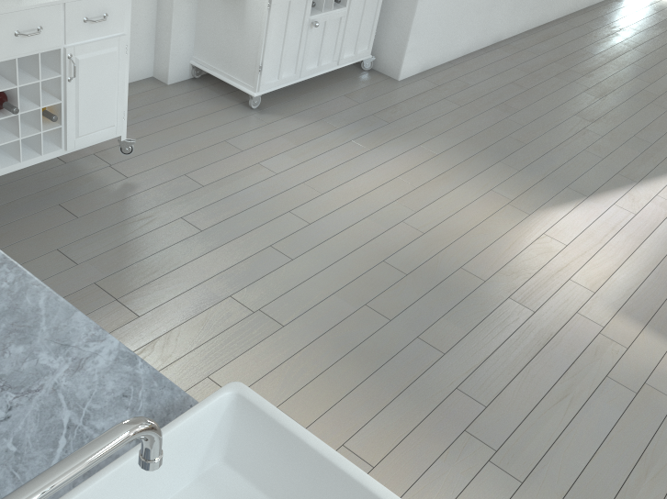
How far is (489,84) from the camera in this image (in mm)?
5613

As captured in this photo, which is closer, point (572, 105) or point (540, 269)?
point (540, 269)

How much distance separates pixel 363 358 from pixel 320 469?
174cm

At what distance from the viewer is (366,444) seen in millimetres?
2729

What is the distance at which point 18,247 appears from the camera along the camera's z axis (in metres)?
3.25

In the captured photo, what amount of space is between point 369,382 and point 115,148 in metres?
1.88

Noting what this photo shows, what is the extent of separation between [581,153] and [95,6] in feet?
9.94

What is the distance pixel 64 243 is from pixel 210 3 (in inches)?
72.8

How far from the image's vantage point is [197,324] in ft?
10.1

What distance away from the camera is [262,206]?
3822mm

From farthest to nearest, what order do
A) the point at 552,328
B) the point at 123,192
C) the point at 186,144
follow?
the point at 186,144 > the point at 123,192 > the point at 552,328

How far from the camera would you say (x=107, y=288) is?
3.14 m

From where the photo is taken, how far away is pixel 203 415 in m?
1.37

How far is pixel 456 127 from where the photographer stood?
4949 millimetres

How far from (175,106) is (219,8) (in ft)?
1.95

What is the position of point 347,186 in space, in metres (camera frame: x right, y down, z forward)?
(0.07, -0.32, 4.12)

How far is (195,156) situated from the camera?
4.09 m

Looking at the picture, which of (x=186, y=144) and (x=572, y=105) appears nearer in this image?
(x=186, y=144)

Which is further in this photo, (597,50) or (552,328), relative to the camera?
(597,50)

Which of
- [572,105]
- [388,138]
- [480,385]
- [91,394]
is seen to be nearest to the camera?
[91,394]

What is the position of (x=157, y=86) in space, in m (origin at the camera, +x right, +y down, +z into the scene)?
(-1.01, -0.93, 4.66)

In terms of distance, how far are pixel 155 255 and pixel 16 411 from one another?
6.68 ft

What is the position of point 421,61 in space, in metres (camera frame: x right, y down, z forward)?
(0.59, -1.26, 5.51)
